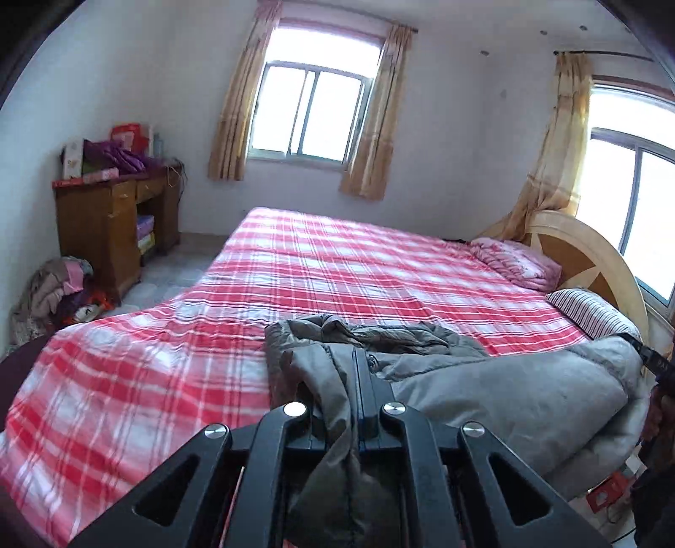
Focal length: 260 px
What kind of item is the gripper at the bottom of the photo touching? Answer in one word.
Jacket
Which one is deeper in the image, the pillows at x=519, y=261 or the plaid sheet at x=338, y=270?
the pillows
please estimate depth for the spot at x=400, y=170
Estimated at 2.25 m.
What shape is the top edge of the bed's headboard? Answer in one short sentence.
The top edge of the headboard is a rounded arch.
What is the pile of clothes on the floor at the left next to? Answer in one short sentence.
The pile of clothes is next to the wooden desk.
